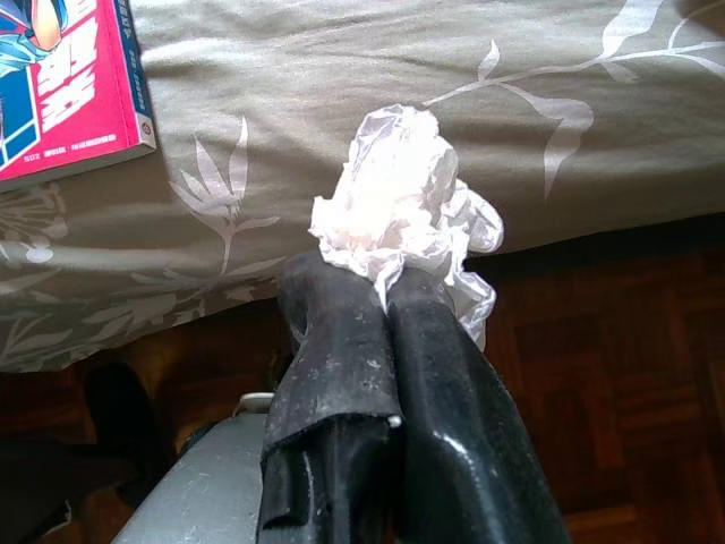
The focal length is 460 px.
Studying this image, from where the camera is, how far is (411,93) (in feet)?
0.731

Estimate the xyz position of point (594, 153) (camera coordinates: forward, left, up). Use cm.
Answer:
(24.5, -12.7, 6.2)

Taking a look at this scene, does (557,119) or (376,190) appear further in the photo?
(557,119)

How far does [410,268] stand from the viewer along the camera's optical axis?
9.2 centimetres

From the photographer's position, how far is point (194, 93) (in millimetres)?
219

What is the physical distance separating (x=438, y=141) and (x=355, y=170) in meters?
0.020

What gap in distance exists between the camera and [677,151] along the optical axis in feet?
0.821

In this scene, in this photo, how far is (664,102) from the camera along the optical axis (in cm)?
23.5

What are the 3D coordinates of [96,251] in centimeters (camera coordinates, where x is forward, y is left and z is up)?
(23.1, 13.5, 0.8)

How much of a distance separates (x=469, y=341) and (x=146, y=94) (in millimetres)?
214

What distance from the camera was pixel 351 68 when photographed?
0.728 ft

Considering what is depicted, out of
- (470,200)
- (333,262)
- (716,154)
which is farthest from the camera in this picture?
(716,154)

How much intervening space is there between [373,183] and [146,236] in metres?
0.172

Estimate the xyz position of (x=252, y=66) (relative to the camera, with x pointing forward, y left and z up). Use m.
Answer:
(0.221, 0.053, 0.098)

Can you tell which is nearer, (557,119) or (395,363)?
(395,363)

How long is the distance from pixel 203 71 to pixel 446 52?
12.0 cm

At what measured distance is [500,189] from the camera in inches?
9.82

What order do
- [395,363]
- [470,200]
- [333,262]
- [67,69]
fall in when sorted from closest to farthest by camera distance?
[395,363] → [333,262] → [470,200] → [67,69]

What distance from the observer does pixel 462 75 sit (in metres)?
0.224

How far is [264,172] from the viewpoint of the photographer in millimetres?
226

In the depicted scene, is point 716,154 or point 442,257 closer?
point 442,257

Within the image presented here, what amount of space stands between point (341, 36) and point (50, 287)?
199 millimetres
